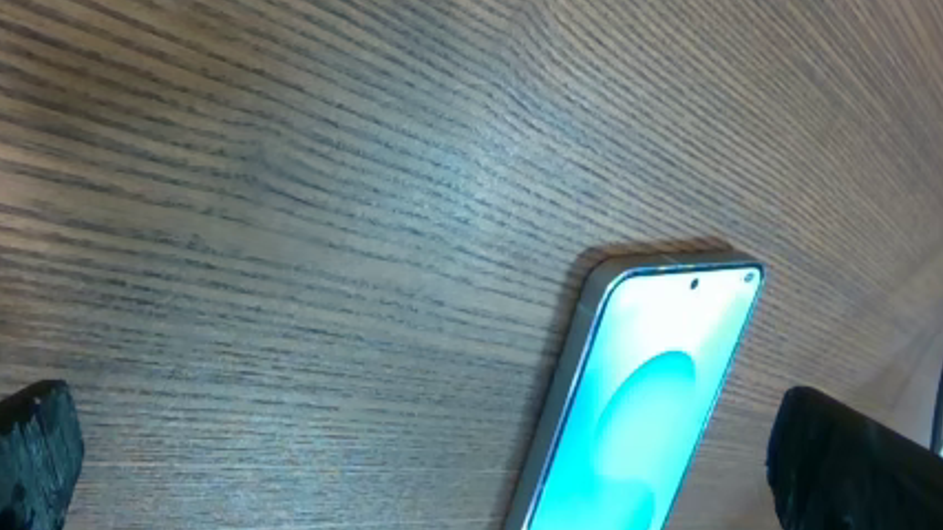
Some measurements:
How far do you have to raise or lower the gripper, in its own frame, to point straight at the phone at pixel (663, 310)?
0.042m down
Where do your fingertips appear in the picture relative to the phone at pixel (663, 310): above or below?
Below
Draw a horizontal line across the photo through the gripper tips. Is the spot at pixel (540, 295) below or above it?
Above
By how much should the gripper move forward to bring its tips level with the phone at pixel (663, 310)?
0.079m
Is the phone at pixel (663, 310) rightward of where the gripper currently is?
Yes
